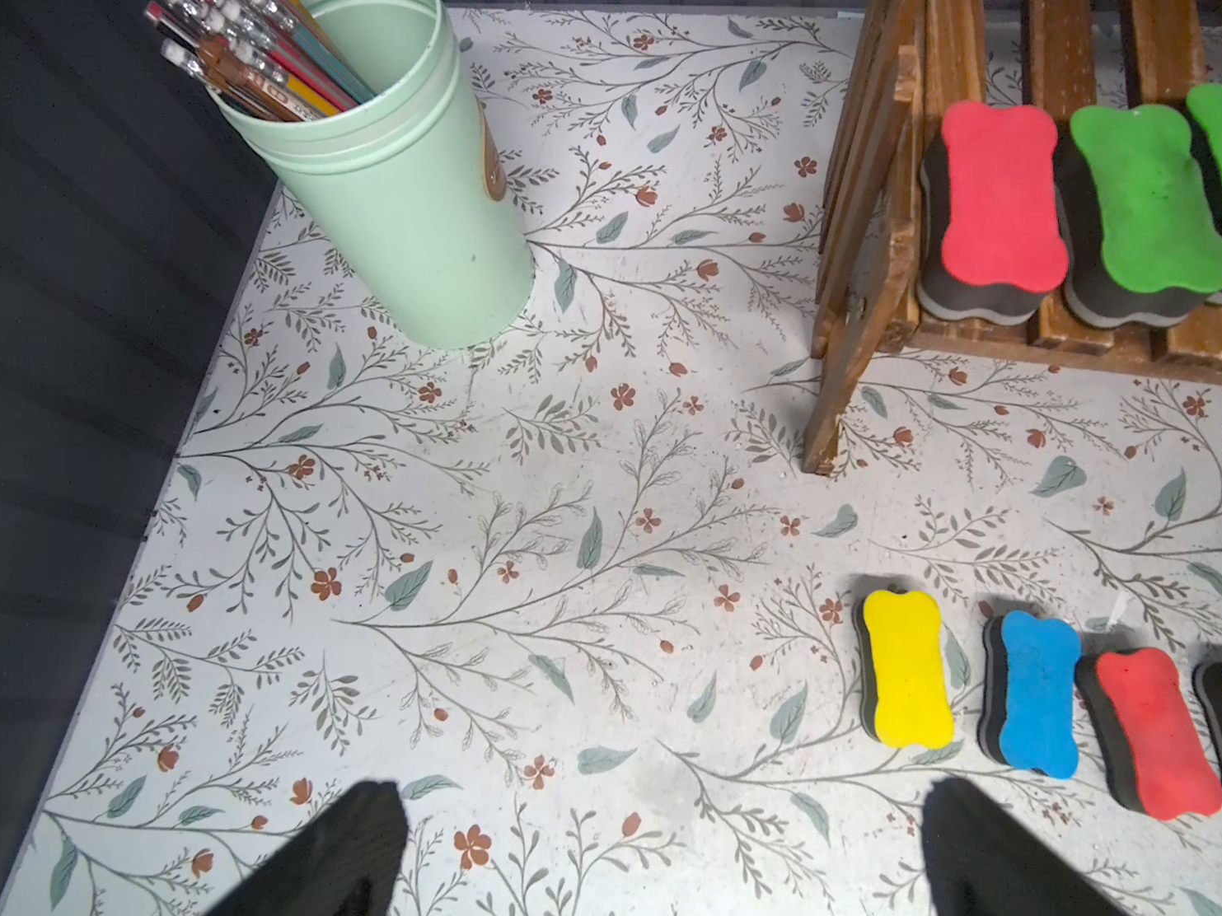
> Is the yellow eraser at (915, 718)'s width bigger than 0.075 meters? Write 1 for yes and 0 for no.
0
